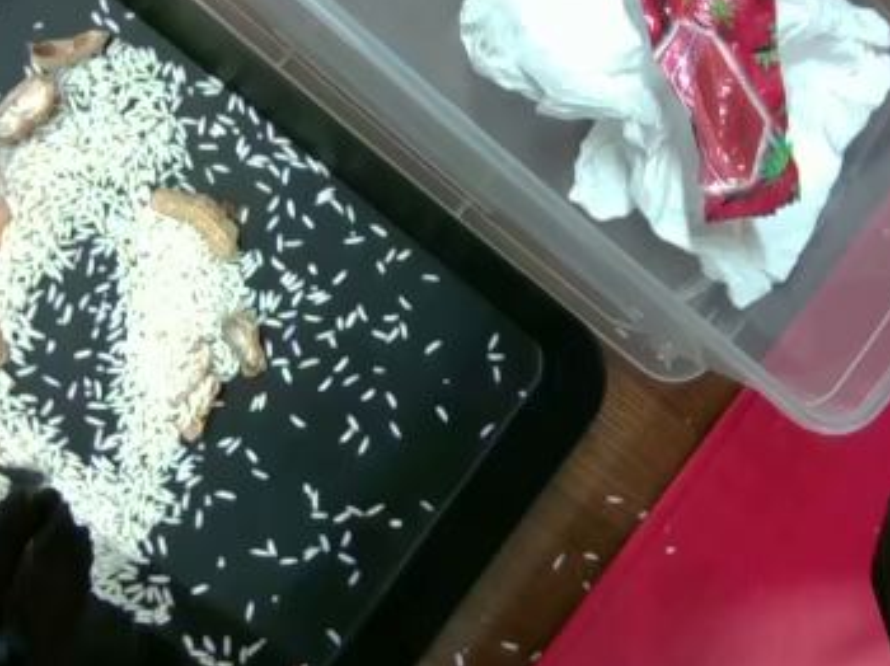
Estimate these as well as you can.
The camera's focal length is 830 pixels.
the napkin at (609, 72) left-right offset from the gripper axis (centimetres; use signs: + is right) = 4
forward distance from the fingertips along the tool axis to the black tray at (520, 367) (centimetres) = 20
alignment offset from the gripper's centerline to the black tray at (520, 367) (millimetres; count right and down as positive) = 15, 113
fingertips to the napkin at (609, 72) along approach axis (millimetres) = 211
